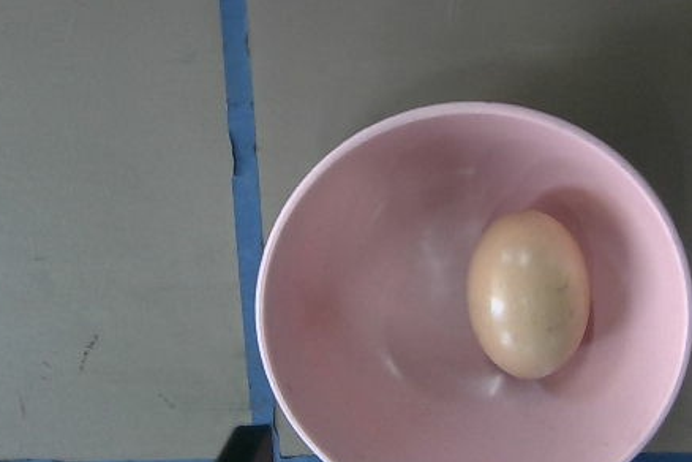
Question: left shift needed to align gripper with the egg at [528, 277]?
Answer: No.

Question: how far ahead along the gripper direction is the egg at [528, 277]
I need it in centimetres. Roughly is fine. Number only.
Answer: 9

